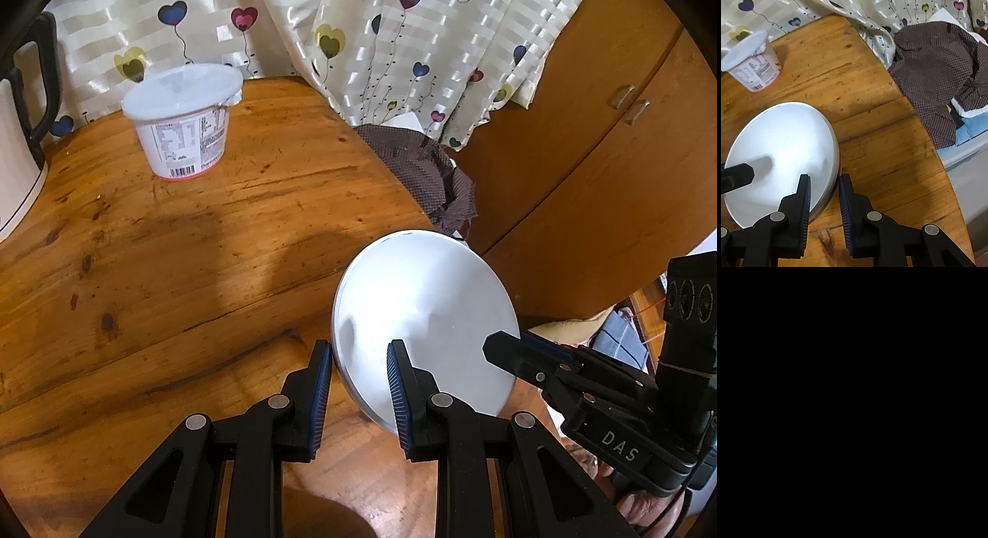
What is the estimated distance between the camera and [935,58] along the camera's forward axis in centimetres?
48.1

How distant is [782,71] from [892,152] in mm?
279

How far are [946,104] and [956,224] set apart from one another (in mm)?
432

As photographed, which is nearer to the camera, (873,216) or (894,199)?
(873,216)

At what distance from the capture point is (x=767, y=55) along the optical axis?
300mm

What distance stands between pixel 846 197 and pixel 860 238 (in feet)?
0.091

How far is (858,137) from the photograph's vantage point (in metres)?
0.222

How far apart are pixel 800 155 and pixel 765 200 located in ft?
0.171

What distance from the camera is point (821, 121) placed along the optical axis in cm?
13.8

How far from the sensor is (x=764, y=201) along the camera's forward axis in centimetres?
14.4

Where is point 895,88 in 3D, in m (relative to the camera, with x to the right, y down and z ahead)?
(0.058, -0.061, 0.247)

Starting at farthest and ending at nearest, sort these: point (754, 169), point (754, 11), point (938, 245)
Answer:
point (754, 11)
point (754, 169)
point (938, 245)

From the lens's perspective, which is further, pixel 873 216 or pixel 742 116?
pixel 742 116

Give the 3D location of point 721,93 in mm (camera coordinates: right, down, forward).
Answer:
(-350, -109, 401)

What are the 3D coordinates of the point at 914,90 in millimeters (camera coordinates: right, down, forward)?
(177, -123, 522)

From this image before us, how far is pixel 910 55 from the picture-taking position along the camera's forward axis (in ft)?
1.763

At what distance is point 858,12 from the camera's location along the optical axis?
0.488 m

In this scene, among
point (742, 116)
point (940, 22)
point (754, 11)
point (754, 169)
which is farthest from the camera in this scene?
point (940, 22)

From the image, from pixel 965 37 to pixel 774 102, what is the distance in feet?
1.833

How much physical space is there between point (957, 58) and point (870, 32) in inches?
10.28

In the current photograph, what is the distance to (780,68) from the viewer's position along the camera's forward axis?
347mm

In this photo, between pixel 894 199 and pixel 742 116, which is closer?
pixel 894 199

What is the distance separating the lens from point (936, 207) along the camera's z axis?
15.9cm
